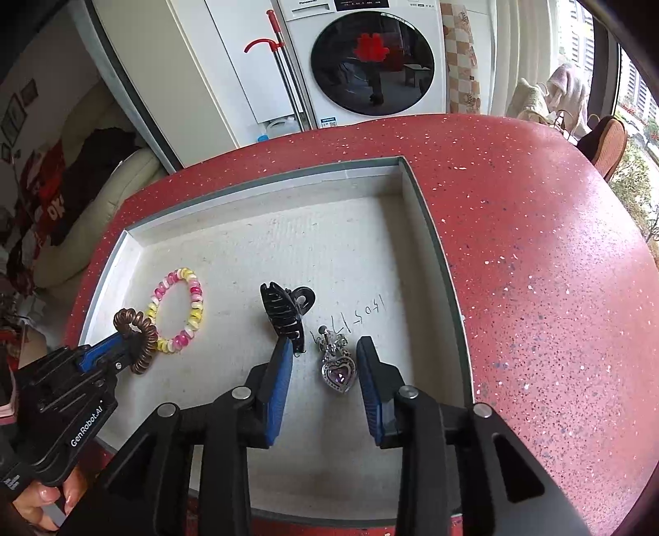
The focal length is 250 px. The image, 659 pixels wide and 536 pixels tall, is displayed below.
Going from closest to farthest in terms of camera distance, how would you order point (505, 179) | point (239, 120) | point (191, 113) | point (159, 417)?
1. point (159, 417)
2. point (505, 179)
3. point (191, 113)
4. point (239, 120)

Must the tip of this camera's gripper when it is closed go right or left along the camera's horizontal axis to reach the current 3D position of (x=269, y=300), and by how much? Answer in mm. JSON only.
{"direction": "left", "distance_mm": 27}

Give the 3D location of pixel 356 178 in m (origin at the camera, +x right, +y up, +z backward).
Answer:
(0.025, 0.077, -0.177)

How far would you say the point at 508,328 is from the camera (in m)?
0.12

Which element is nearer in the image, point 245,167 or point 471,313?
point 471,313

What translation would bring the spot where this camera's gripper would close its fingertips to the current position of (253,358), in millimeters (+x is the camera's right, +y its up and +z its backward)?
(-42, -9, -13)

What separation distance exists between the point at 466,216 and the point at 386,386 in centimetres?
14.8

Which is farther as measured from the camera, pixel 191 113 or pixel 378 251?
pixel 191 113

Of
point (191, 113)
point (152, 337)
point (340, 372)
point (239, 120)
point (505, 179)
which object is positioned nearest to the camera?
point (340, 372)

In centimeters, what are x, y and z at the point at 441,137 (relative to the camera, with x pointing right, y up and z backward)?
(13.1, 16.0, -22.4)

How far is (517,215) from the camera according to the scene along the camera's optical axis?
154 mm

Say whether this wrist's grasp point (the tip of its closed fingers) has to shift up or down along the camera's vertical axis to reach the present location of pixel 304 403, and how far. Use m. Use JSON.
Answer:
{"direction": "down", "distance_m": 0.028}

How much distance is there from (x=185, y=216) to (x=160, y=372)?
13.9cm

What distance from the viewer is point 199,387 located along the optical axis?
0.14m

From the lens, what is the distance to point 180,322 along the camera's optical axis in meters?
0.17

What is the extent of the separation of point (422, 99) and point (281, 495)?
123.7 centimetres

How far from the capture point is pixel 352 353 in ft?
0.43

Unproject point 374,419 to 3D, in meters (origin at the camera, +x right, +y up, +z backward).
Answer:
(0.017, -0.045, -0.072)

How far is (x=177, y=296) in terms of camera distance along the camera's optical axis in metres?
0.18

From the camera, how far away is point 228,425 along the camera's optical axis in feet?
0.20

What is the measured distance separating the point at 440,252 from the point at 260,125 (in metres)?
1.19

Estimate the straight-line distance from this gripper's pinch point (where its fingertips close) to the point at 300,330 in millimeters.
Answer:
17

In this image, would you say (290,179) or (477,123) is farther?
(477,123)

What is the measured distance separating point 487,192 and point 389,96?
0.97m

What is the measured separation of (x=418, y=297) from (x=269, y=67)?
1.11 meters

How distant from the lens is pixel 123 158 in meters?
0.75

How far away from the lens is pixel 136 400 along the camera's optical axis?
143 millimetres
